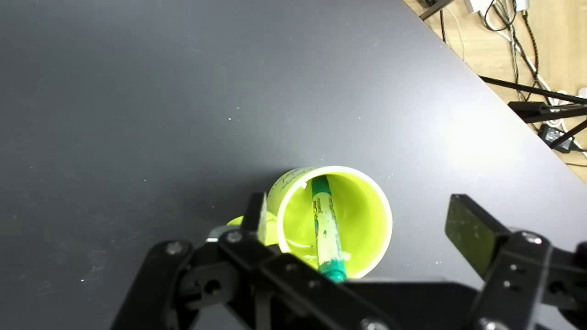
### Camera-to-spot at pixel <63, 233> range?
approx. 0.296 meters

### Would you say the spot at pixel <473, 293> sits under 0.2 meters away from the camera?
yes

### Of the spot at pixel <448, 39> and the spot at pixel <278, 267>, which has the smaller depth?
the spot at pixel <278, 267>

### Out of the spot at pixel <526, 180> and the spot at pixel <98, 112>, which one is the farther away?
the spot at pixel <526, 180>

### How much distance separates the camera from the spot at pixel <251, 124>?
approx. 0.327 meters

